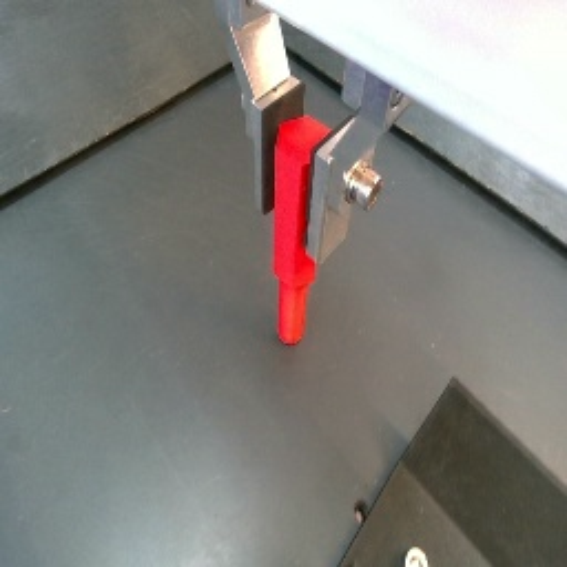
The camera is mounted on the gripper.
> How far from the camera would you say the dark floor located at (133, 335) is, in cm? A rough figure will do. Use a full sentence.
From the lens, the dark floor located at (133, 335) is about 20 cm away.
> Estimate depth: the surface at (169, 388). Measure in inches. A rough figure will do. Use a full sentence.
From where the picture was taken, the surface at (169, 388) is about 7 in away.
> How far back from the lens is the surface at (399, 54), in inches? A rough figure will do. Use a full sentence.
The depth of the surface at (399, 54) is 3 in.
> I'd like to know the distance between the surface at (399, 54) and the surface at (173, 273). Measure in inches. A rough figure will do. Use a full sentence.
The vector from the surface at (399, 54) to the surface at (173, 273) has a length of 7 in.
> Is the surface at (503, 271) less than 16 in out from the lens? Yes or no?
yes
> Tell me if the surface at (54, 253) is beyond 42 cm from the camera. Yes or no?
no
